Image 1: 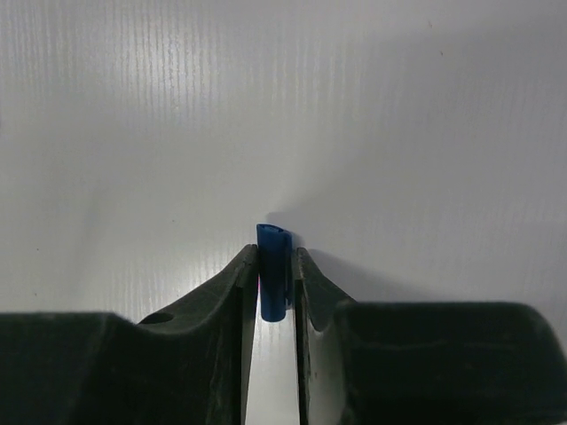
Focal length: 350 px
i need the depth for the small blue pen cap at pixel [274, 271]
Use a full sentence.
The small blue pen cap at pixel [274, 271] appears at a camera distance of 0.147m.
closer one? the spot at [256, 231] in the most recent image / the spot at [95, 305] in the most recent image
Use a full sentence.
Between the spot at [95, 305] in the most recent image and the spot at [256, 231] in the most recent image, the nearer to the camera turns out to be the spot at [256, 231] in the most recent image.
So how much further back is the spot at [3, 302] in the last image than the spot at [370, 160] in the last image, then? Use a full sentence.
The spot at [3, 302] in the last image is farther from the camera than the spot at [370, 160] in the last image by 0.061m.
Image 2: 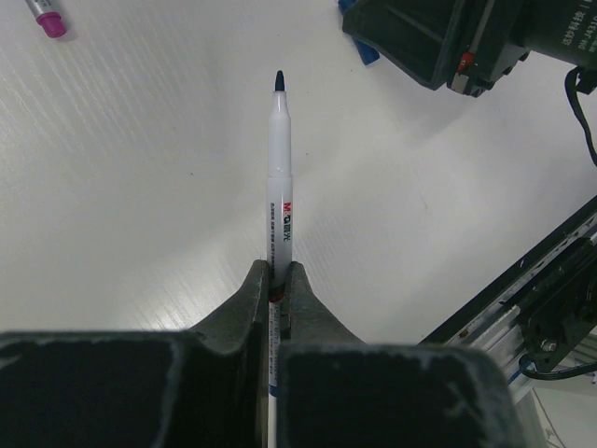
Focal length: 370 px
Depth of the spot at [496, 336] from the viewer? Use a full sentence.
The spot at [496, 336] is at a depth of 0.324m.
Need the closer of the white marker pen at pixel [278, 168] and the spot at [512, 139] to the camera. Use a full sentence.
Of the white marker pen at pixel [278, 168] and the spot at [512, 139], the shallower in depth is the white marker pen at pixel [278, 168].
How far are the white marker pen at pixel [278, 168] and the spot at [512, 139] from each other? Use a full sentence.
In the real scene, the white marker pen at pixel [278, 168] and the spot at [512, 139] are separated by 0.257m, point to point.
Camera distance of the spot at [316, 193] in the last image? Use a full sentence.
From the lens, the spot at [316, 193] in the last image is about 0.237m away.
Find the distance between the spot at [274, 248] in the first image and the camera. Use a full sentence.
Looking through the camera, the spot at [274, 248] in the first image is about 0.145m away.
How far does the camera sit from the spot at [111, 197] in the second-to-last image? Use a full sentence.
The spot at [111, 197] in the second-to-last image sits 0.170m from the camera.
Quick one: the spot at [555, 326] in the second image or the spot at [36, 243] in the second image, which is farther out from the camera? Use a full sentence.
Out of the spot at [36, 243] in the second image and the spot at [555, 326] in the second image, the one further from the camera is the spot at [555, 326] in the second image.
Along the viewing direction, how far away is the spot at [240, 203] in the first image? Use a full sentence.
The range from the camera to the spot at [240, 203] in the first image is 0.154m.
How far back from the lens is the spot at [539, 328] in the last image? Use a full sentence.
In camera coordinates, the spot at [539, 328] in the last image has a depth of 0.331m.
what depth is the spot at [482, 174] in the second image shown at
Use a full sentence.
The photo places the spot at [482, 174] in the second image shown at a depth of 0.293m.
